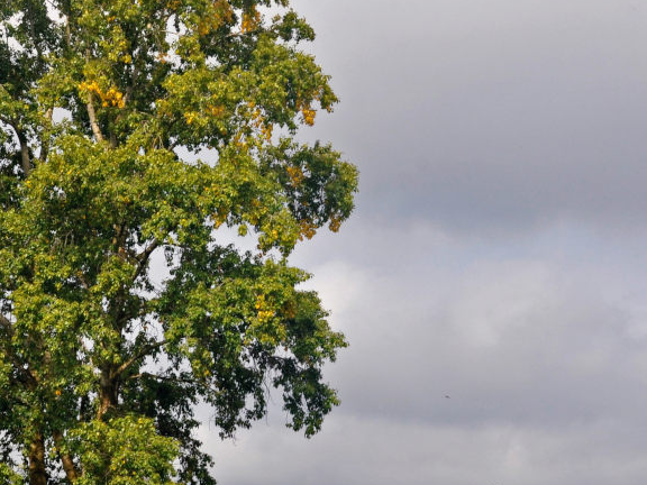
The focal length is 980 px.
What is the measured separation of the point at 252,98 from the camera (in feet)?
78.5

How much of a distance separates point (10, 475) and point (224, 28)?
1285 centimetres

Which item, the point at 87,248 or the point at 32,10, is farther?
the point at 32,10

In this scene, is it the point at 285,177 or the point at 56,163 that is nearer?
the point at 56,163

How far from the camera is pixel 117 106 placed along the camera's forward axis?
2463 centimetres

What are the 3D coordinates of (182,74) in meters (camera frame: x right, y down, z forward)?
(-3.38, -4.01, 23.26)

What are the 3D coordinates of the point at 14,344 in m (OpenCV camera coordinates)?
(-7.29, 2.39, 22.66)

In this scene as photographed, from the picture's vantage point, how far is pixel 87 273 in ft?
76.0

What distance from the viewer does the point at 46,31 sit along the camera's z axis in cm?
2682

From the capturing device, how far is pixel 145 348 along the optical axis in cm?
2382

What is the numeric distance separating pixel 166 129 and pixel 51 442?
27.0 feet

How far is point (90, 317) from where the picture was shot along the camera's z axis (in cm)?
2140

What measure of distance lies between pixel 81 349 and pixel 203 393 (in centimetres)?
522

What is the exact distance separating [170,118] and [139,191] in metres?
3.26

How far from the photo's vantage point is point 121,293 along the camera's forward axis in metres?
23.6

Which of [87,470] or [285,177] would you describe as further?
[285,177]

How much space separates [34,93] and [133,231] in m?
4.23

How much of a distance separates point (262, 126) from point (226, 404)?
301 inches

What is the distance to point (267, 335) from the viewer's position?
2185cm

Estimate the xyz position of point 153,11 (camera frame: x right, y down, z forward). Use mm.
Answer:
(-4314, -5830, 24582)

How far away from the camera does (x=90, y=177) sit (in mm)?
21752
